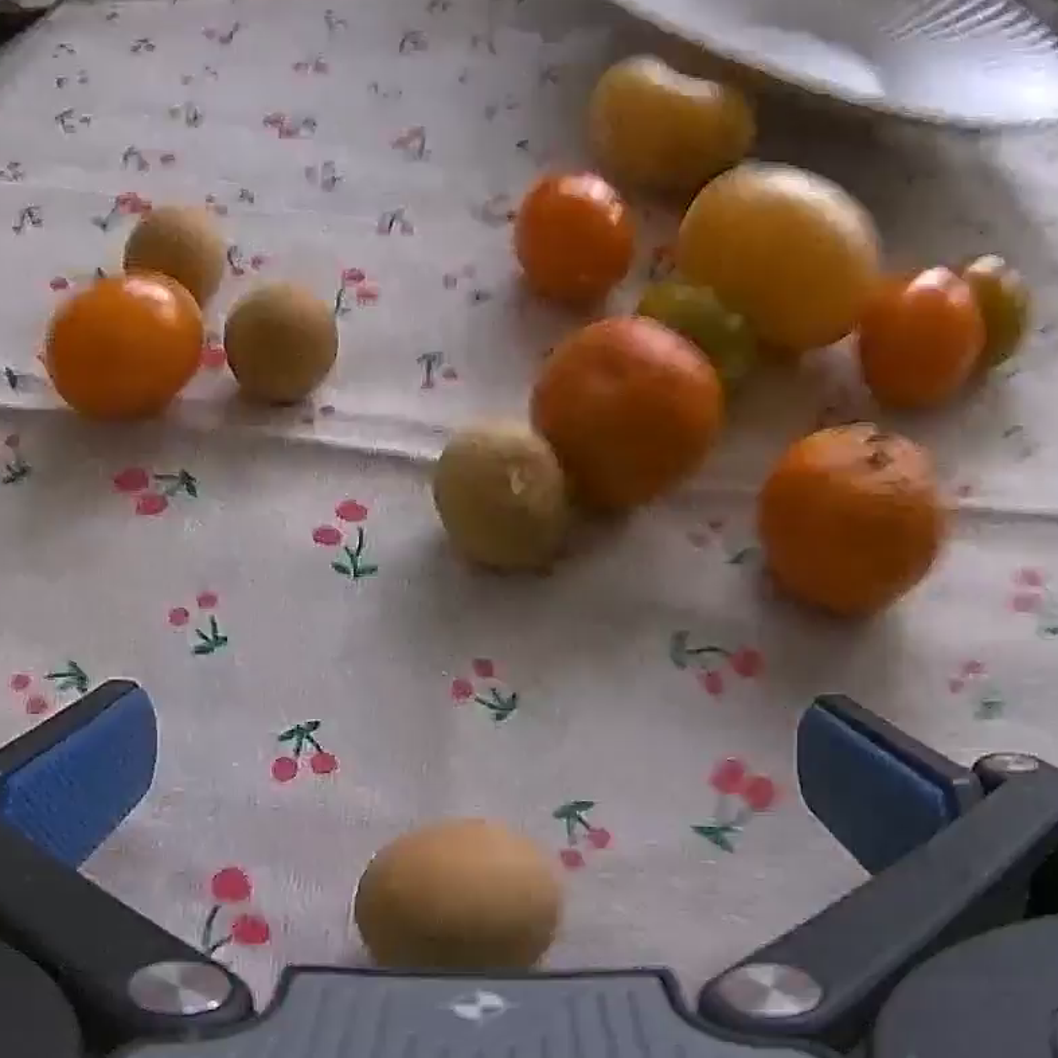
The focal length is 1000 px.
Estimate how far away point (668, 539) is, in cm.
18.2
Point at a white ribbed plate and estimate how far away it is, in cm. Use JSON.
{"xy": [854, 16], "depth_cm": 37.5}
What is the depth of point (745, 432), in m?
0.206
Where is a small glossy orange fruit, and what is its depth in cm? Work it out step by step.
Pixel: (121, 344)
Edges: (123, 274), (123, 420)
Apparent size = 420 - 274 = 146 px
Actual size ~ 2.9 cm
Depth = focal length * actual size / apparent size = 1000 * 2.9 / 146 = 19.9 cm
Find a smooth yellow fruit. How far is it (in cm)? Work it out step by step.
Pixel: (787, 248)
Edges: (705, 188), (859, 310)
Apparent size = sqrt((859 - 705)**2 + (310 - 188)**2) = 196 px
Actual size ~ 4.5 cm
Depth = focal length * actual size / apparent size = 1000 * 4.5 / 196 = 23.0 cm
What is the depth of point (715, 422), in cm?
18.1
